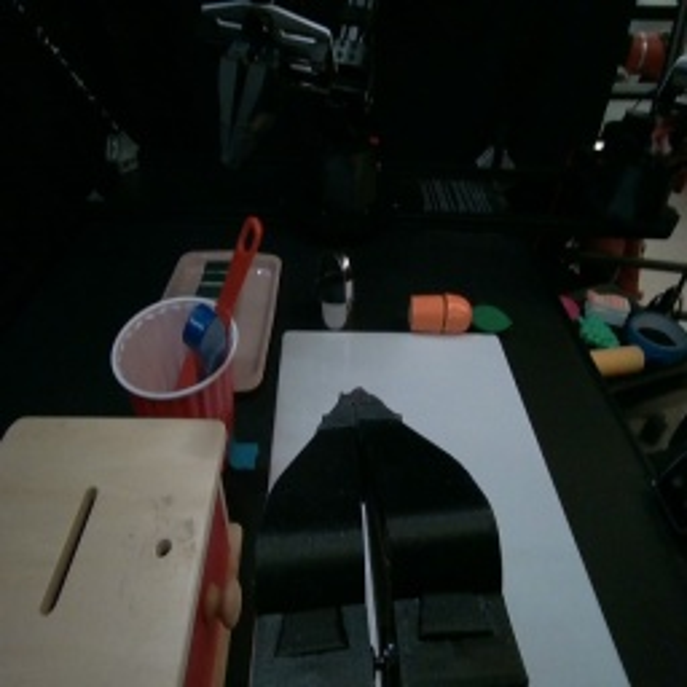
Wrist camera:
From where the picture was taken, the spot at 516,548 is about 7.2 cm away.
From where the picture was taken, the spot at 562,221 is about 72.7 cm away.
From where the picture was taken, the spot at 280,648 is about 6.8 cm away.
